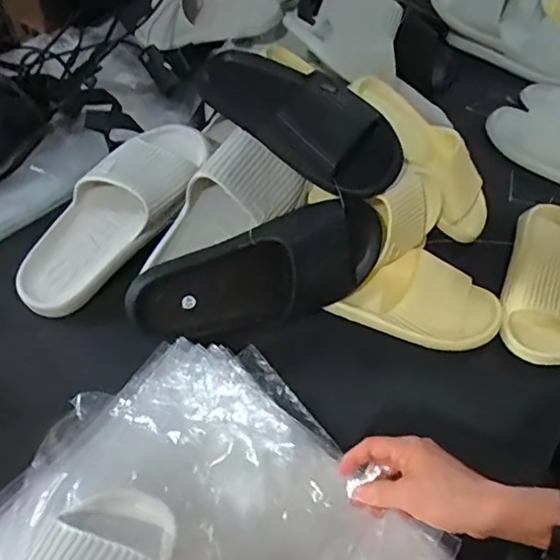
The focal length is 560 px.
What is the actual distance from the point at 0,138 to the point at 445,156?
1.905ft

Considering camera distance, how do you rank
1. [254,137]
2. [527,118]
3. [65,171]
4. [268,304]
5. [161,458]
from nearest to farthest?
[161,458], [268,304], [254,137], [65,171], [527,118]

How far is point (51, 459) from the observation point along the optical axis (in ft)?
1.480

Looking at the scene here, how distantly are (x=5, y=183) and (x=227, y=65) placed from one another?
1.075 feet

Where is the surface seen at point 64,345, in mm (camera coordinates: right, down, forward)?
(-237, 72, 614)

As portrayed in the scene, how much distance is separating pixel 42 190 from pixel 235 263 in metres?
0.313

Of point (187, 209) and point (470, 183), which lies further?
point (470, 183)

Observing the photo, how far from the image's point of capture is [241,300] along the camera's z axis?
0.587m

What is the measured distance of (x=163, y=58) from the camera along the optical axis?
2.948 feet

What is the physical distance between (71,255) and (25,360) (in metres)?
0.128

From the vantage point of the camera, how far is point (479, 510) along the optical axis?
0.403 metres

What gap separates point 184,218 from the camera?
63.9 cm

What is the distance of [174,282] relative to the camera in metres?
0.569

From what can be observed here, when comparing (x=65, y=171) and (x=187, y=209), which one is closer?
(x=187, y=209)

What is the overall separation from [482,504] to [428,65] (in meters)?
0.812

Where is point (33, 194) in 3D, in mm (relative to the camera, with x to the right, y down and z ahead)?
(-314, -109, 711)

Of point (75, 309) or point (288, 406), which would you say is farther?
point (75, 309)

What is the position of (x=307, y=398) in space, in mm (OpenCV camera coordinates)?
(29, 128, 602)

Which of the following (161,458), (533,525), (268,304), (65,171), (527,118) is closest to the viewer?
(533,525)

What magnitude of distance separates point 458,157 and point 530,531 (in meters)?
0.492

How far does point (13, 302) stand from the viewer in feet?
2.064

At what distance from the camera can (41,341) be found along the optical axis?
0.611 meters

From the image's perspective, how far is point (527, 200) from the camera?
0.833m
